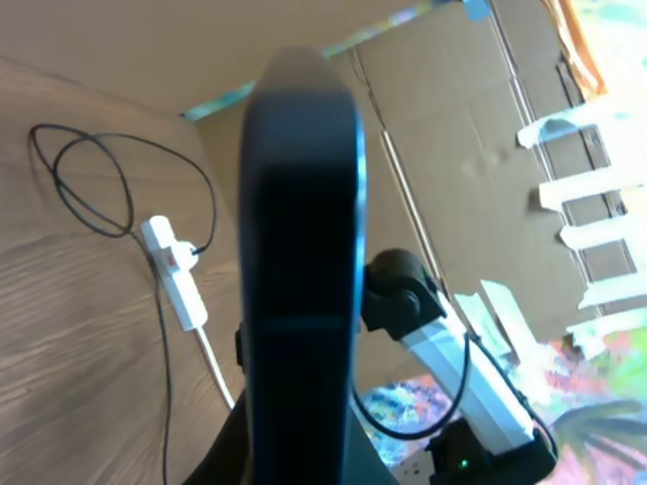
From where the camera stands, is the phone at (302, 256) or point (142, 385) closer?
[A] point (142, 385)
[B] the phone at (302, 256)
B
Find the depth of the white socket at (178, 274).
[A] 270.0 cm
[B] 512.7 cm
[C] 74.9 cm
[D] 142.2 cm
C
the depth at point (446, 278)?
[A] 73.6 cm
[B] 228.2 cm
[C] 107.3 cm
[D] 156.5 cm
C
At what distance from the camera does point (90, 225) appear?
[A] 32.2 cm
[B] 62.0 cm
B
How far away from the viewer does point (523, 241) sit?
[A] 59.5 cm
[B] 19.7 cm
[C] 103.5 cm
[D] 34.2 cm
C
